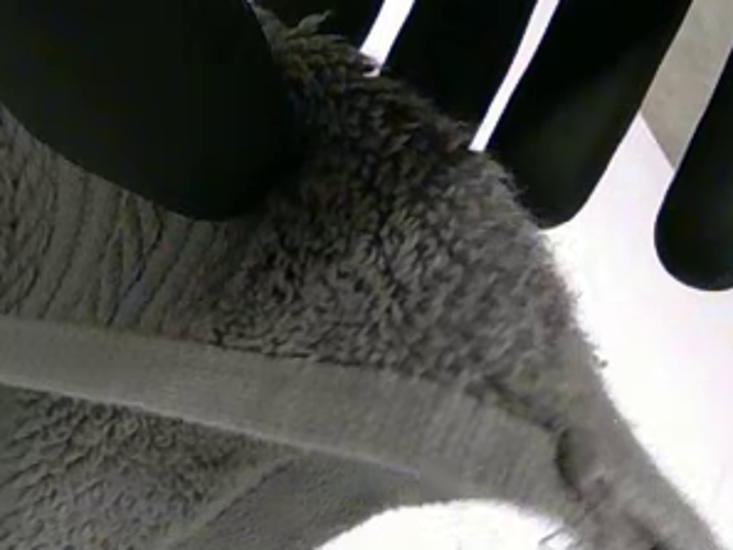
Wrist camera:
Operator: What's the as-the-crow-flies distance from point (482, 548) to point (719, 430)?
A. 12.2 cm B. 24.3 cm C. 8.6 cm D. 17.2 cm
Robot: B. 24.3 cm
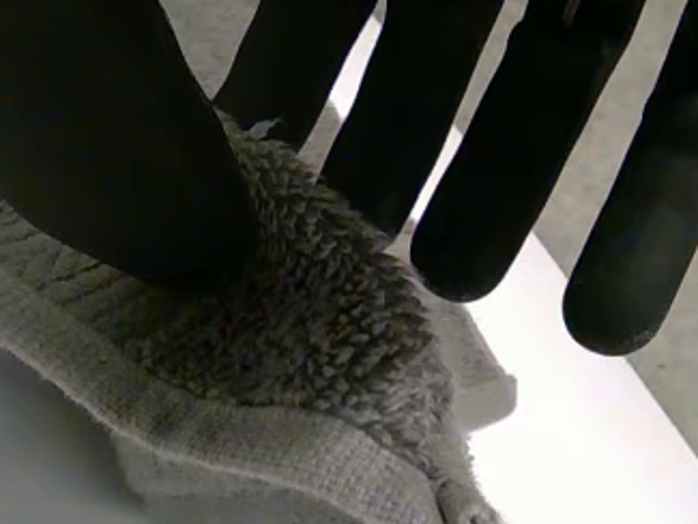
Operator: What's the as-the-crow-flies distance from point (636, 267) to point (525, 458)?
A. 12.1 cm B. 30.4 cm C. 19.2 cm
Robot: B. 30.4 cm
